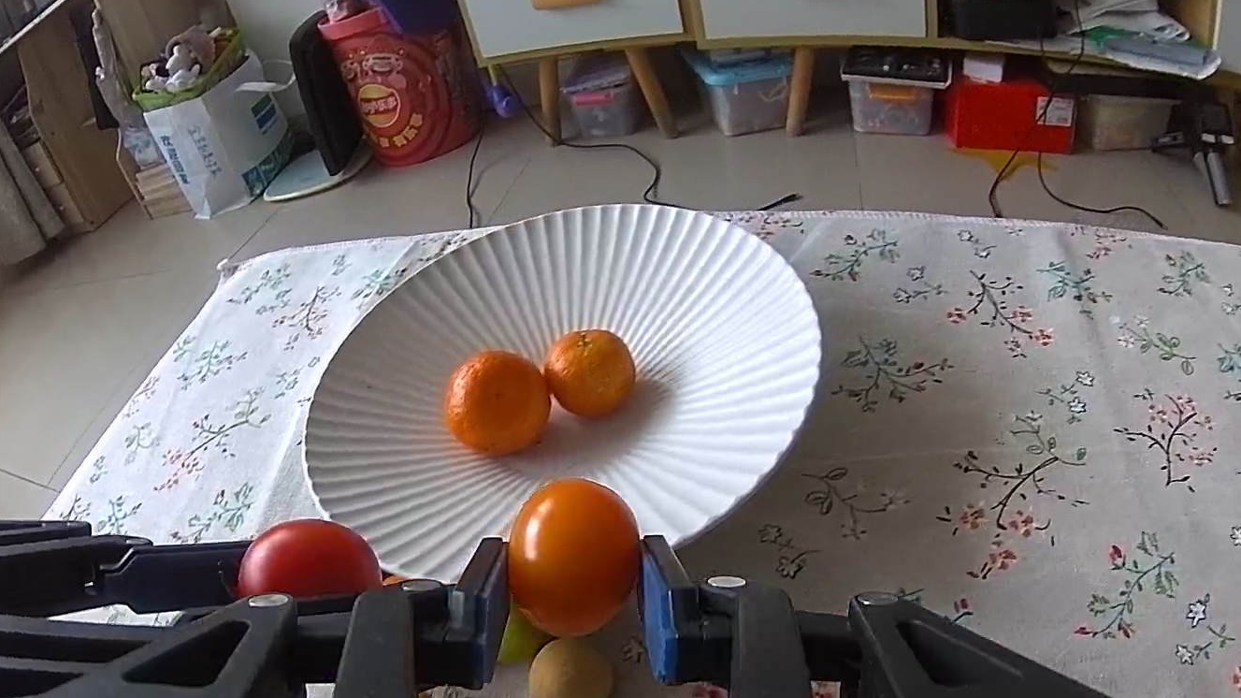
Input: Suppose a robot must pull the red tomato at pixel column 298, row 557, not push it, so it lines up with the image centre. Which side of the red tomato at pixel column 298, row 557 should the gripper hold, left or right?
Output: right
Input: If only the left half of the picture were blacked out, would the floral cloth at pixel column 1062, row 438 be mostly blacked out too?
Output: no
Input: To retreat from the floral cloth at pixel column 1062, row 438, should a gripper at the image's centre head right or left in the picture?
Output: left
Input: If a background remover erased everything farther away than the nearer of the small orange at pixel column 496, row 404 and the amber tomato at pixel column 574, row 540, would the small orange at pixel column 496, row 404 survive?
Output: no
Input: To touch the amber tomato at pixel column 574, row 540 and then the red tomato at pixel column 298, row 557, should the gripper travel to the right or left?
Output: left
